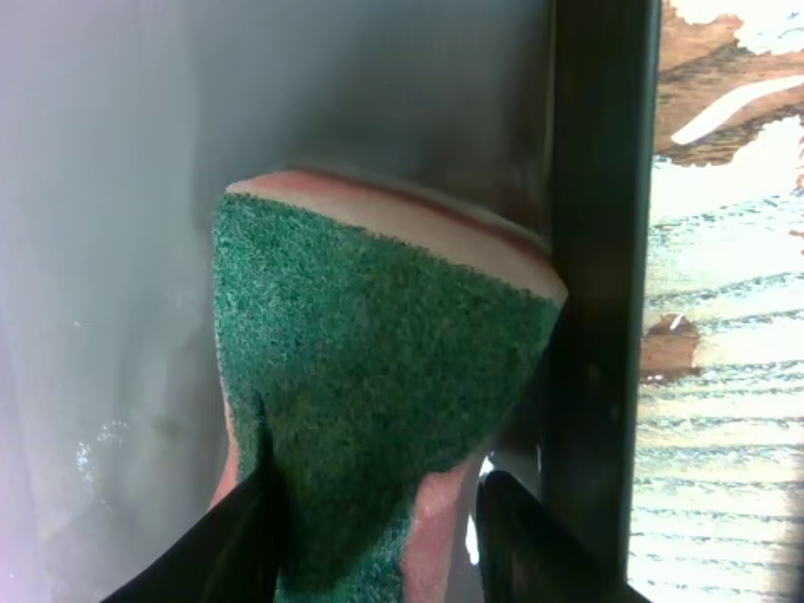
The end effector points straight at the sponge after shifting 0.2 cm to the right and 3.9 cm up.
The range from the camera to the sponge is 7.5 cm.
